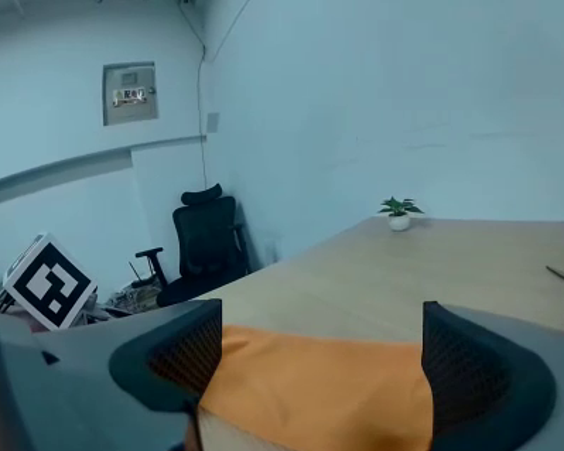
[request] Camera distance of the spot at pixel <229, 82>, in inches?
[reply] Roughly 52.8 in.
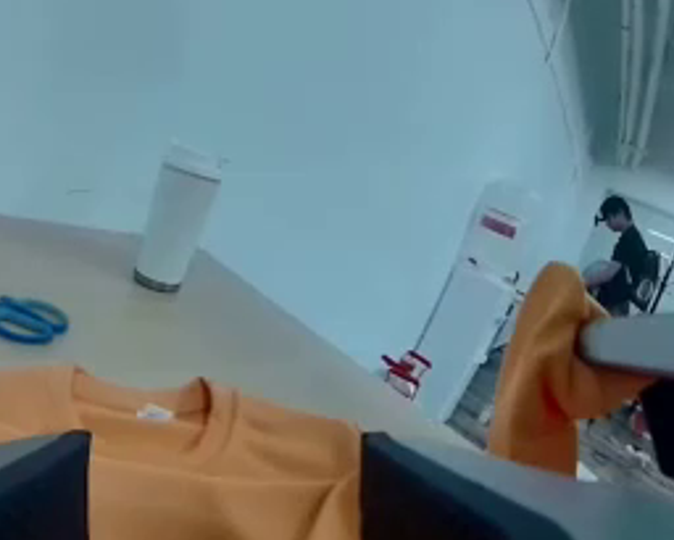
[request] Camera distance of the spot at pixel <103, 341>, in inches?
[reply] Roughly 13.0 in.
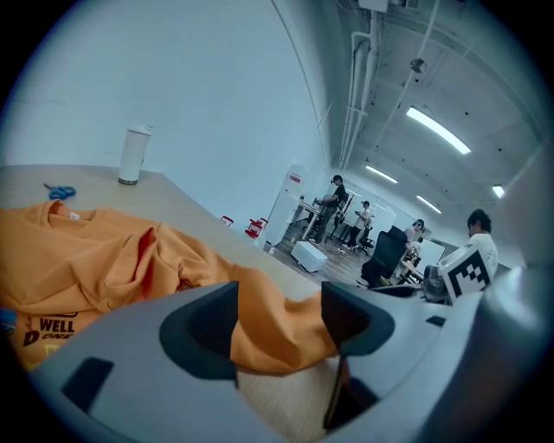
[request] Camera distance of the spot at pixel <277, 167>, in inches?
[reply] Roughly 61.8 in.
